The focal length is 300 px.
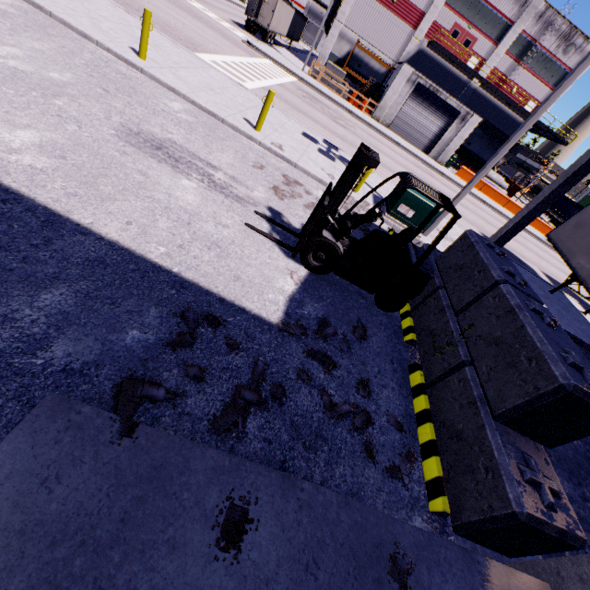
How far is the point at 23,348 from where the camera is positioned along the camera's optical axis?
2.65 meters

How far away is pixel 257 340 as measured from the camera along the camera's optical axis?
397 centimetres

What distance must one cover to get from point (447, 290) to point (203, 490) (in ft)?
17.3

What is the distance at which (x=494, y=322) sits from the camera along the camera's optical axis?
14.4ft

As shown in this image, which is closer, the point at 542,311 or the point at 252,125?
the point at 542,311

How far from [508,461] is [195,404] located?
3553 mm

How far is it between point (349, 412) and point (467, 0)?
42727mm

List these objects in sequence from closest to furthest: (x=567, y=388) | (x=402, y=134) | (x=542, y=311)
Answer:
(x=567, y=388)
(x=542, y=311)
(x=402, y=134)

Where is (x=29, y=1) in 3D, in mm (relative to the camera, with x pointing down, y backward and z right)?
(-7896, -7934, -7128)

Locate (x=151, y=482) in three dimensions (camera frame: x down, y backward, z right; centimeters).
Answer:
(147, -230, -112)

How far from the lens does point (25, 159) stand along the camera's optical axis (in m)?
4.16

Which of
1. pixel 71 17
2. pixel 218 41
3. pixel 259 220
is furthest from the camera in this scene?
pixel 218 41

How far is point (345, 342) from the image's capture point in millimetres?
4797

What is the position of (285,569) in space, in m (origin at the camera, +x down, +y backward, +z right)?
(2.04, -2.19, -0.07)

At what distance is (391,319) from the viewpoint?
19.5 ft

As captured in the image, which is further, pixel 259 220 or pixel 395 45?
pixel 395 45

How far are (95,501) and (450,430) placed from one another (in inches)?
165

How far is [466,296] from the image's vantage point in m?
5.18

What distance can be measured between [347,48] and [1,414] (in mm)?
42273

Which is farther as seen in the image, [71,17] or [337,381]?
[71,17]

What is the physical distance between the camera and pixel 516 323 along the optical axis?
13.3 feet

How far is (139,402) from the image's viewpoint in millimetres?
2799

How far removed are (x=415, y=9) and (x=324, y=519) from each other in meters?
43.0
